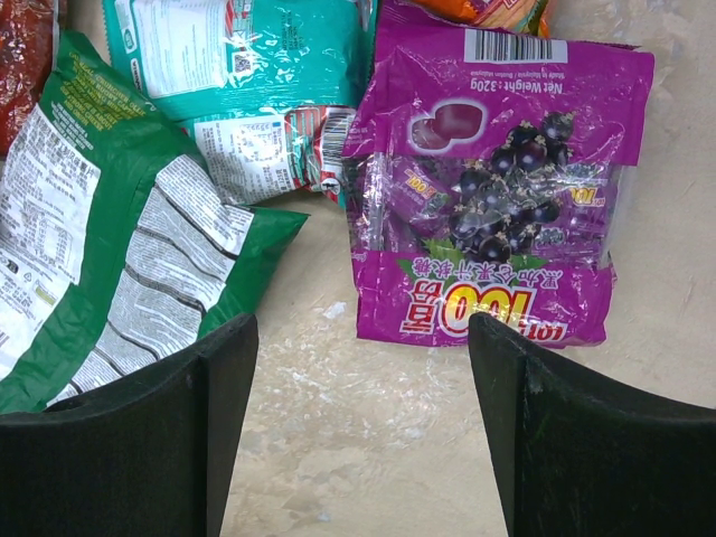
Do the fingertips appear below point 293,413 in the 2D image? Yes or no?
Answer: No
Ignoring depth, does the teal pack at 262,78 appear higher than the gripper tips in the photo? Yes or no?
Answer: Yes
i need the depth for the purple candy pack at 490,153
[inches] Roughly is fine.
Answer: 8 inches
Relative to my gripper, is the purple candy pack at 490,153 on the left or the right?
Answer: Right
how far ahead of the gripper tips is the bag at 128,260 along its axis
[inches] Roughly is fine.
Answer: 3 inches
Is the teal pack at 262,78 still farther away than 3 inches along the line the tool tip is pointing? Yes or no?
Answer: Yes
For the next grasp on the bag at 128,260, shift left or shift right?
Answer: Left
